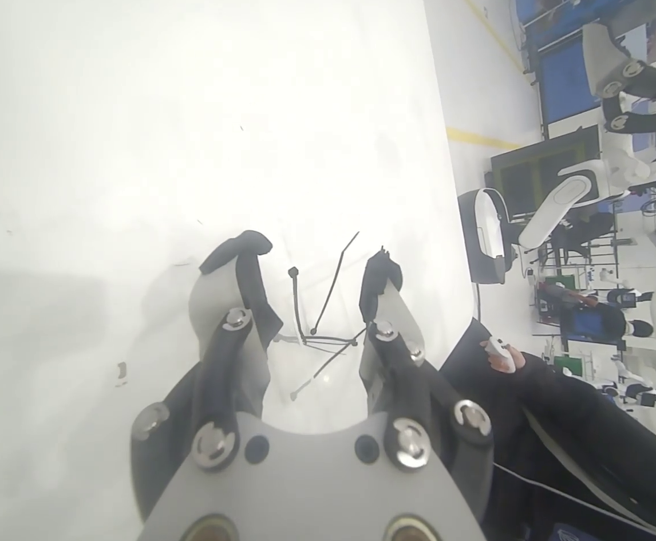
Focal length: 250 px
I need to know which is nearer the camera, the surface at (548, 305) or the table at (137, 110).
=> The table at (137, 110)
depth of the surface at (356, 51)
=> 281 mm
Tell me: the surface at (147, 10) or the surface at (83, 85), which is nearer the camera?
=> The surface at (83, 85)
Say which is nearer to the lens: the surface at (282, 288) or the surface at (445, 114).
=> The surface at (282, 288)
